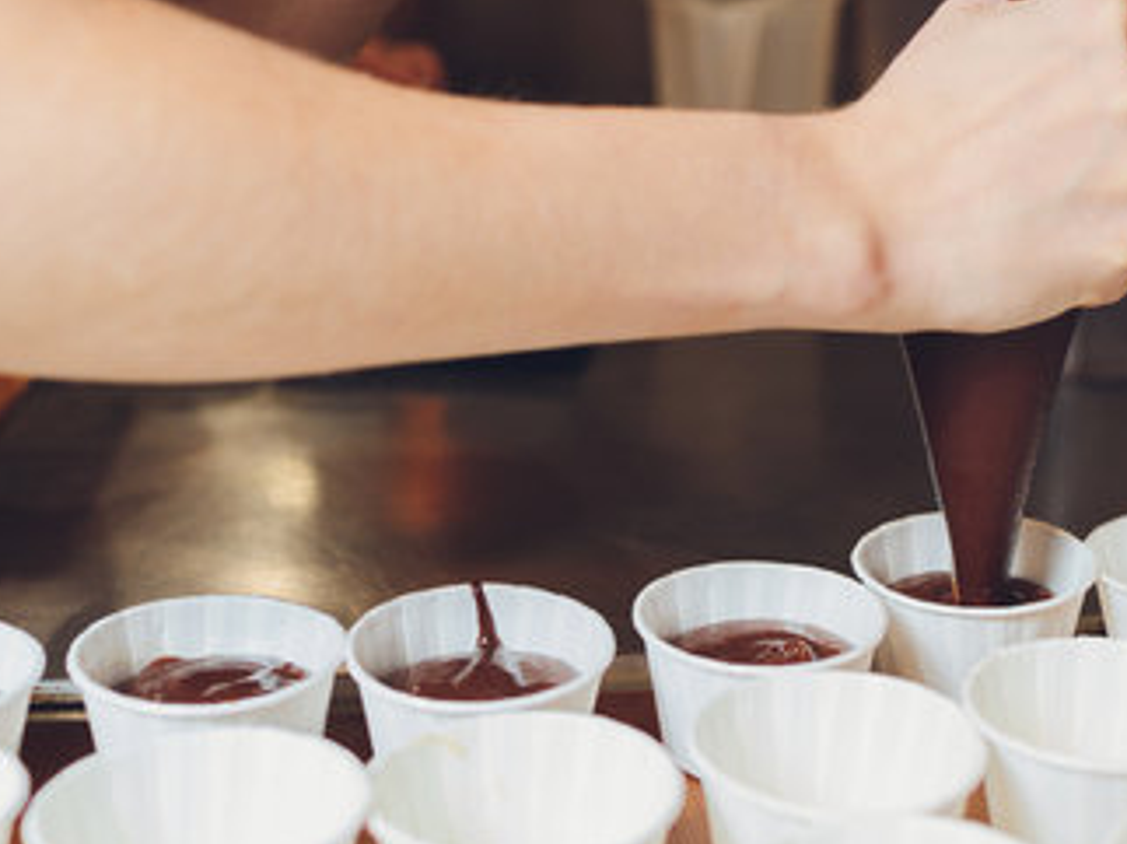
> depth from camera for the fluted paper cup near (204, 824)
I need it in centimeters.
~58.8 cm
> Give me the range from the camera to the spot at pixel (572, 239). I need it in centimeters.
~55.5 cm
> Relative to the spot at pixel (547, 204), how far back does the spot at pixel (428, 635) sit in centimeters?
~12.1 cm
